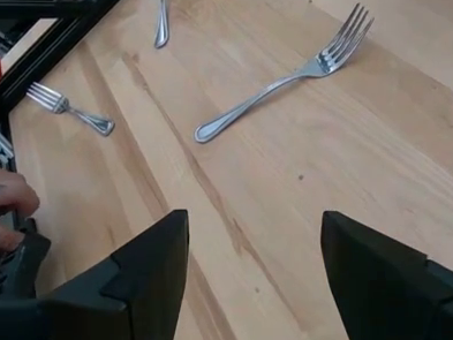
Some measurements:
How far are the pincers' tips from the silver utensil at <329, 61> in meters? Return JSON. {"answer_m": 0.251}
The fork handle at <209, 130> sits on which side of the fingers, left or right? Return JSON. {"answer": "left"}
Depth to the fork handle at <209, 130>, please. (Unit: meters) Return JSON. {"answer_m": 0.366}
